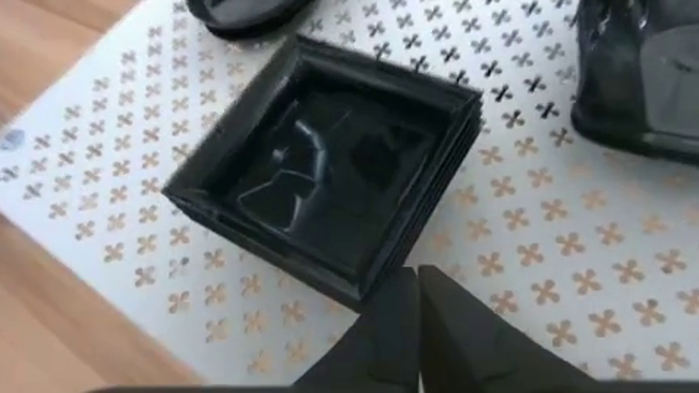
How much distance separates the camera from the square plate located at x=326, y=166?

5.0 inches

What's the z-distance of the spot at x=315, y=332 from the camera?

5.2 inches

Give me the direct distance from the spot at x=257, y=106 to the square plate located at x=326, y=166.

1.1 inches

